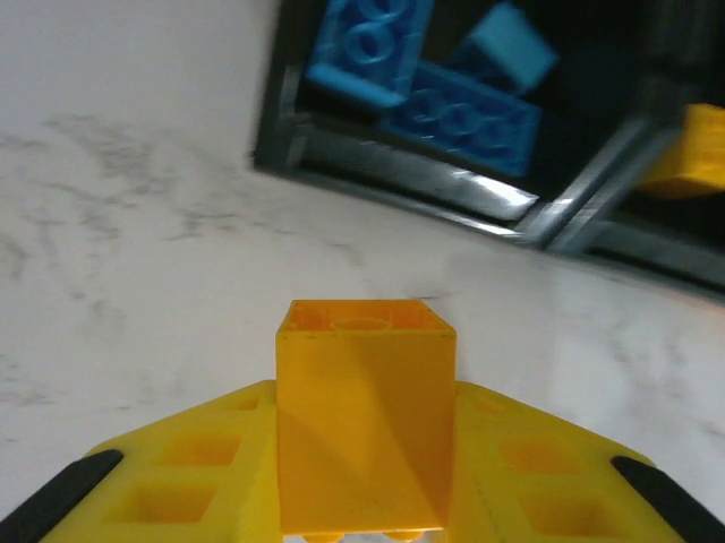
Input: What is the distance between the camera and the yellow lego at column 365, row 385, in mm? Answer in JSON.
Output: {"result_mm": 74}
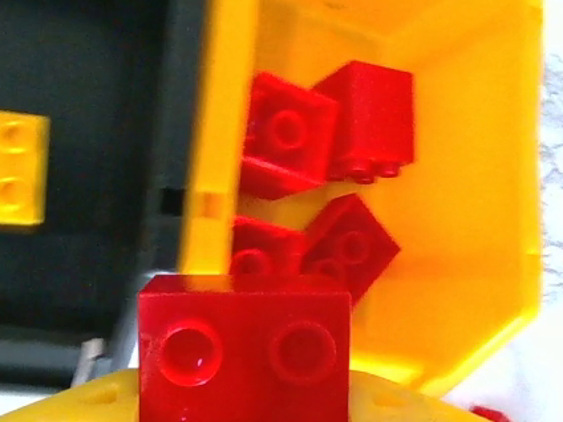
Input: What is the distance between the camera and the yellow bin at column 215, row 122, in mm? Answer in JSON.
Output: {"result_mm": 132}
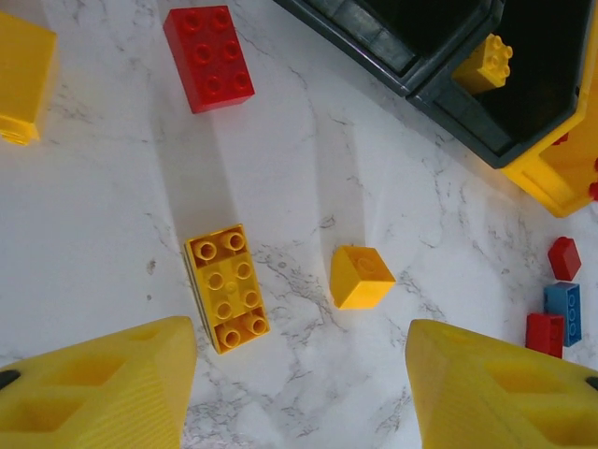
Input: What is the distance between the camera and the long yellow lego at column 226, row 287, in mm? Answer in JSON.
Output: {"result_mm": 193}
